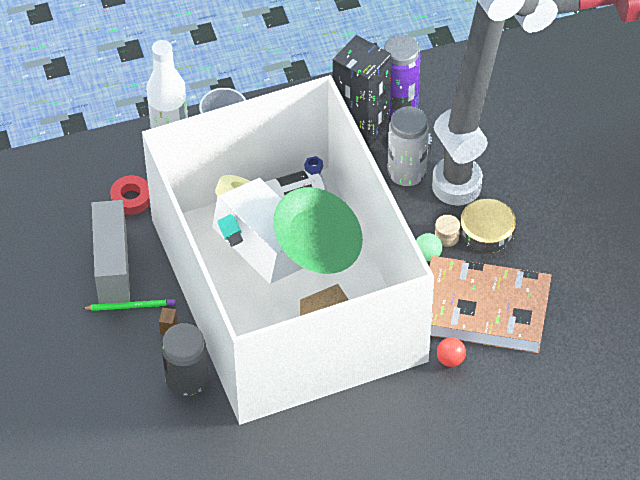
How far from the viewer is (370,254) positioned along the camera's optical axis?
3322 millimetres

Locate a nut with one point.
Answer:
(313, 168)

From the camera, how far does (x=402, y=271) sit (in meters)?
3.17

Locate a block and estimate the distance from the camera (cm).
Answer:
(110, 252), 323.8 cm

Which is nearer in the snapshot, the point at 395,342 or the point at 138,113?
the point at 395,342

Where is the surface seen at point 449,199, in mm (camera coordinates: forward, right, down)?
(3367, 203, -63)

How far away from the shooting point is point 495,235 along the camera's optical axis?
130.00 inches

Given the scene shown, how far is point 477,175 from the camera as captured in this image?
3.37 meters

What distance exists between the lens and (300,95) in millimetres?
3252

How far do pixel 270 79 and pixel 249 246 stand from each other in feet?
4.33

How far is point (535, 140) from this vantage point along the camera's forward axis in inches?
136.07

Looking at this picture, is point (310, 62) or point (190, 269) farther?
point (310, 62)

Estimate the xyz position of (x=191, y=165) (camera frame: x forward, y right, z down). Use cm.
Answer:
(328.5, -19.6, -11.4)

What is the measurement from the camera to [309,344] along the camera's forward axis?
119.96 inches

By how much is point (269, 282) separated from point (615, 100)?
717mm

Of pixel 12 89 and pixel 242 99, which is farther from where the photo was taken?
pixel 12 89

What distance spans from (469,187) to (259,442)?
54.5 cm

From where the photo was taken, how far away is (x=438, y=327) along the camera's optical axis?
10.551ft

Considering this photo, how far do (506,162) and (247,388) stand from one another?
2.071ft
